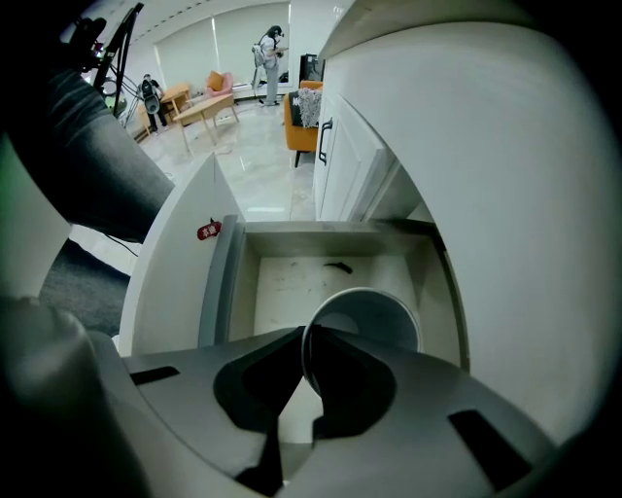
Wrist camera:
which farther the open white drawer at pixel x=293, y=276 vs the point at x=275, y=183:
the point at x=275, y=183
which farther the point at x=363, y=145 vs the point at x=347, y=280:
the point at x=347, y=280
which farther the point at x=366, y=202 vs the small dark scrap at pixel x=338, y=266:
the small dark scrap at pixel x=338, y=266
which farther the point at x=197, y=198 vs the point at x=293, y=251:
the point at x=293, y=251
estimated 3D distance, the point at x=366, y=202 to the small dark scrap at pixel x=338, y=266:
0.085 m
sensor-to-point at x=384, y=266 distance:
0.186 m
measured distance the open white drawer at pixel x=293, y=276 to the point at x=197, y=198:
0.132 m
